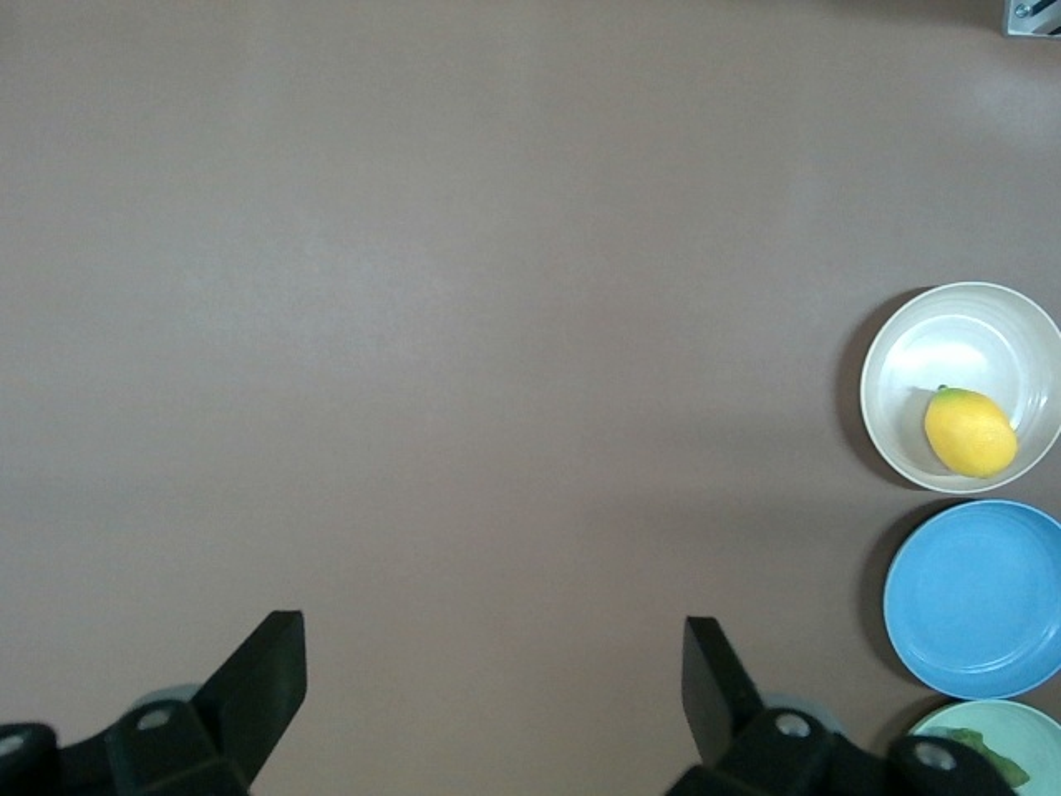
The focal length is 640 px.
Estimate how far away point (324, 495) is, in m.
0.630
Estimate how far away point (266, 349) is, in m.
0.619
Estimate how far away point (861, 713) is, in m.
0.645
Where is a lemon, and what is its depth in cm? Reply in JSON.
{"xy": [970, 431], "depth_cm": 56.2}
